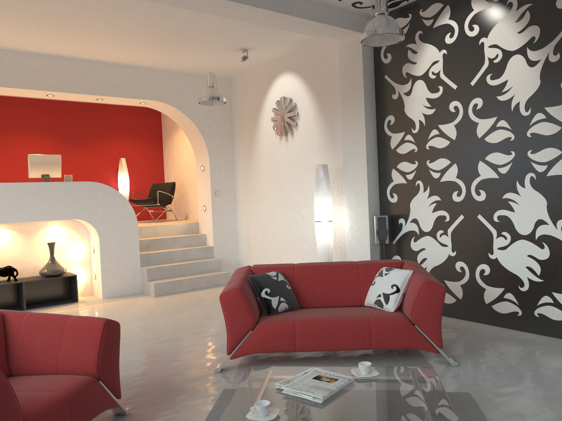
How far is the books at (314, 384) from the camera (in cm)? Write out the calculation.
Edge pixels: (275, 385), (353, 378)
Actual span ≈ 44.8 cm
Apparent span = sqrt((353 - 275)^2 + (385 - 378)^2) = 78 px
Focal length ≈ 490 px
Depth = focal length * actual span / apparent span = 490 * 44.8 / 78 = 281.4 cm
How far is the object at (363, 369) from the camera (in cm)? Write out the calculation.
Edge pixels: (351, 372), (378, 372)
Actual span ≈ 16.3 cm
Apparent span = 378 - 351 = 27 px
Depth = focal length * actual span / apparent span = 490 * 16.3 / 27 = 295.8 cm
